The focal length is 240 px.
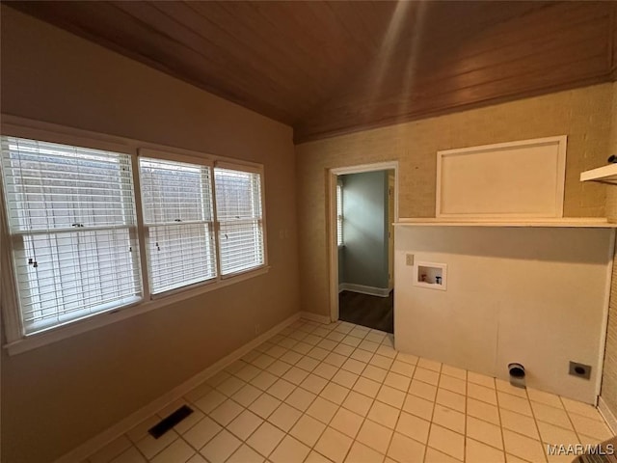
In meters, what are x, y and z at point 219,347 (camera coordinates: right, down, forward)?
(-0.95, 1.23, 2.59)

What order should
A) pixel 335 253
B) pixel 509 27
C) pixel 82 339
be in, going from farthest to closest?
pixel 335 253 → pixel 509 27 → pixel 82 339

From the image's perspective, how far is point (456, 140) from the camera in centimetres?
245

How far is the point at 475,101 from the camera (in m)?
2.32

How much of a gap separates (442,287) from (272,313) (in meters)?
2.07

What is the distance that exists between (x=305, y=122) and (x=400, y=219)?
1849 millimetres

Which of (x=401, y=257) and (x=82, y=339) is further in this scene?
(x=401, y=257)

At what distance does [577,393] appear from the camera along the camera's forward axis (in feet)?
6.68

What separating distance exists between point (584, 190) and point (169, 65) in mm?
3588

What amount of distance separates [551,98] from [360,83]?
1.76 meters

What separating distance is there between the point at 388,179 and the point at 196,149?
10.6 feet

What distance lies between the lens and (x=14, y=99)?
4.62 feet

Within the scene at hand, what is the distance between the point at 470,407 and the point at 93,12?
3904 millimetres

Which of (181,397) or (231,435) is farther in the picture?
(181,397)

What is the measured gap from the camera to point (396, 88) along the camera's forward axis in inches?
105

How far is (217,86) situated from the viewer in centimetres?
240

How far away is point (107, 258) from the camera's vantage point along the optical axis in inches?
70.7

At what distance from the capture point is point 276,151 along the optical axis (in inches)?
128

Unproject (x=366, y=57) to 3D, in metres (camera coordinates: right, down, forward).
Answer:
(0.61, -1.82, 2.55)

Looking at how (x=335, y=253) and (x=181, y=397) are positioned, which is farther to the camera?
(x=335, y=253)

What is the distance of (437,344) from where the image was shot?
262cm

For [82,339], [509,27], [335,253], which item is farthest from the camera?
[335,253]

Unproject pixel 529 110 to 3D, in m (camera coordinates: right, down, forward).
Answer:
(1.93, -1.06, 2.14)
